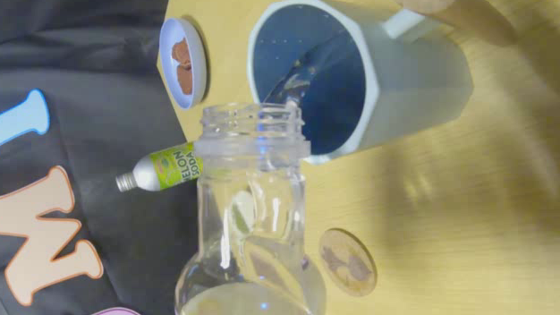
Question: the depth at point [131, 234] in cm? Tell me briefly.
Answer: Around 67.8 centimeters.

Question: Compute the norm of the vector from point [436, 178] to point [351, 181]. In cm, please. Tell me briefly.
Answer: About 9.2 centimeters, straight-line.

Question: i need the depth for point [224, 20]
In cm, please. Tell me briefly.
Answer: Looks like 37.0 centimeters.

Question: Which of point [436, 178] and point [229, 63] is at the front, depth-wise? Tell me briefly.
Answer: point [436, 178]

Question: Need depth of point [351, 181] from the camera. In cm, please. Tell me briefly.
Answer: Around 26.7 centimeters.

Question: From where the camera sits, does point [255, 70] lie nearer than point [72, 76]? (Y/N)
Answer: Y

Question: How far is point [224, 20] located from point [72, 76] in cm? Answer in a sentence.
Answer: The distance is about 64.9 centimeters.

